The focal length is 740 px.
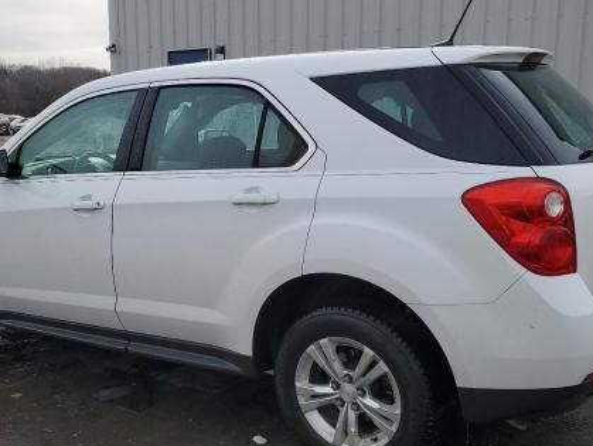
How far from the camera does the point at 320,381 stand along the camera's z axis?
3304 millimetres

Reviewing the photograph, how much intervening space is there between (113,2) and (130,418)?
10.9 meters

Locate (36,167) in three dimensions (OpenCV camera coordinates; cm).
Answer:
(-152, -32, 429)

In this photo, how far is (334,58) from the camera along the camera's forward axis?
3346 mm

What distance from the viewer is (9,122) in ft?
186

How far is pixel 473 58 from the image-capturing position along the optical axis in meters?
3.09

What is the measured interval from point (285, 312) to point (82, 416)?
1.39 m

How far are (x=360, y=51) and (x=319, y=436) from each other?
1722 millimetres

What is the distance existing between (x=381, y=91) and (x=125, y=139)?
4.76 ft

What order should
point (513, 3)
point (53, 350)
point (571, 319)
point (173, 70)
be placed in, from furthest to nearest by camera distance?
point (513, 3) > point (53, 350) > point (173, 70) > point (571, 319)

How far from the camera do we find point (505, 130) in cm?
287

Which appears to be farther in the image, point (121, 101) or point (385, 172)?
point (121, 101)

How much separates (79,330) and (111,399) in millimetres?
439

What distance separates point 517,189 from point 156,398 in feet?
7.99

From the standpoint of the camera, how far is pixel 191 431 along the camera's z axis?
3.75m

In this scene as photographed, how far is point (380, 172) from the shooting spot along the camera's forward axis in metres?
3.03

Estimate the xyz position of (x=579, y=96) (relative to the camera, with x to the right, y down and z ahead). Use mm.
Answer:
(1329, -589, 3558)

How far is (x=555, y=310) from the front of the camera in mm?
2714

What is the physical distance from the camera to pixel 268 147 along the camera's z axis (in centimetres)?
337

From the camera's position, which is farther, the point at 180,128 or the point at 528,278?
the point at 180,128

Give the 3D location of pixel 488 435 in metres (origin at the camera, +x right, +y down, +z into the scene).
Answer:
(0.94, 1.04, 3.62)

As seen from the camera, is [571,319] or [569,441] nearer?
[571,319]

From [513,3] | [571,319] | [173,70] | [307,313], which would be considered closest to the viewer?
[571,319]
